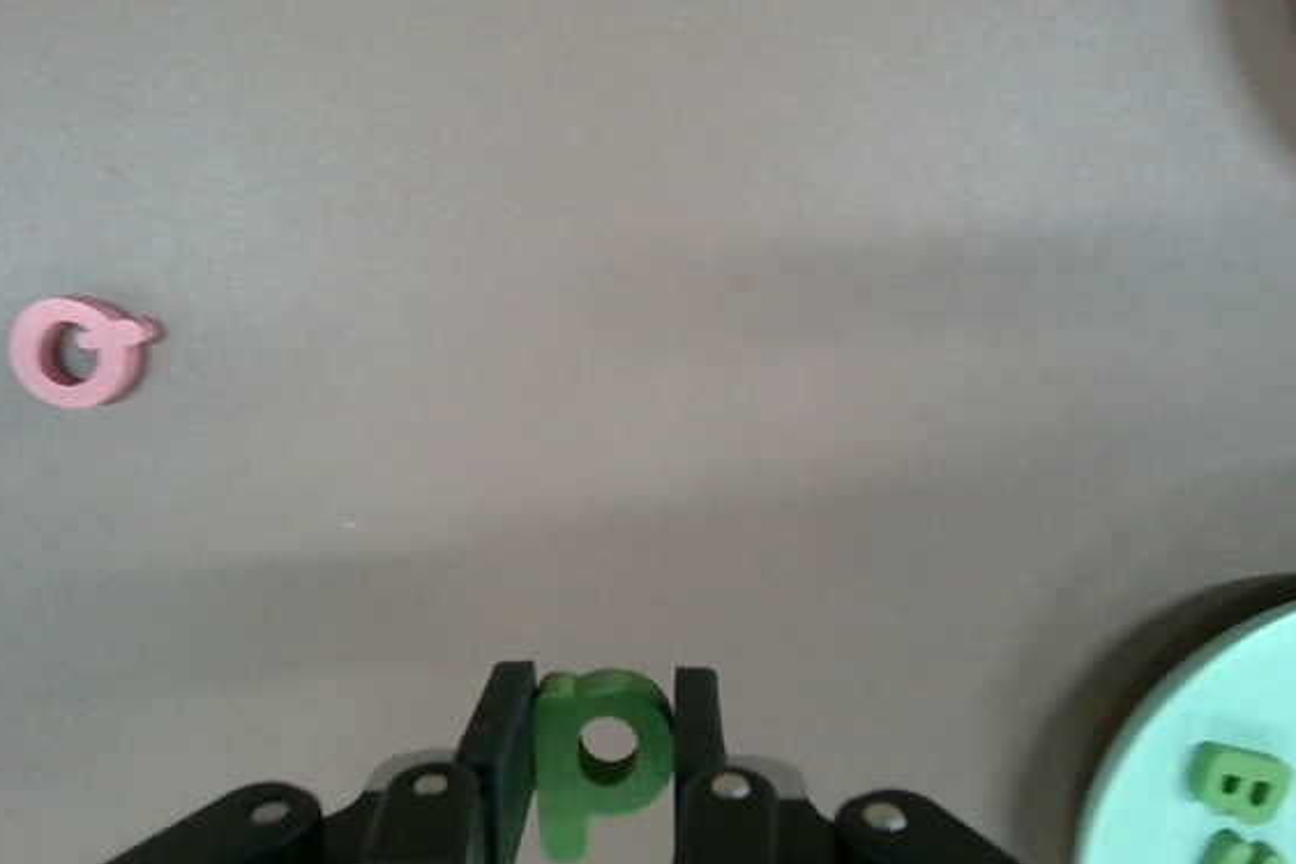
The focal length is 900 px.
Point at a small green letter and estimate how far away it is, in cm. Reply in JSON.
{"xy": [1241, 784], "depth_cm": 30.7}
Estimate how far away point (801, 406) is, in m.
0.28
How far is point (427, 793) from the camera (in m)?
0.12
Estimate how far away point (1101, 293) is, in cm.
28.5
